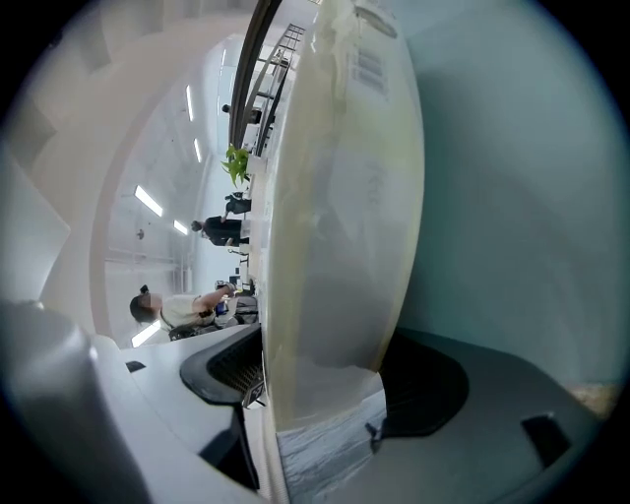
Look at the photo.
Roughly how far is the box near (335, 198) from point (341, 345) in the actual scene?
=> About 6.6 cm
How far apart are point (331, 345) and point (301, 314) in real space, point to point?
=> About 2.2 cm
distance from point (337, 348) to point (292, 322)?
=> About 2.6 cm
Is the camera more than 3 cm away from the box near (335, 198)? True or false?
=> True
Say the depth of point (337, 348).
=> About 6.4 cm
